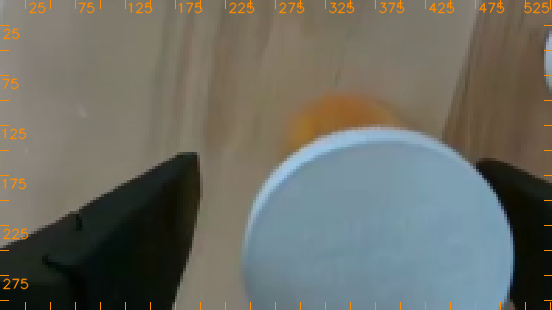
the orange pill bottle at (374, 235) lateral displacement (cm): right 0.2
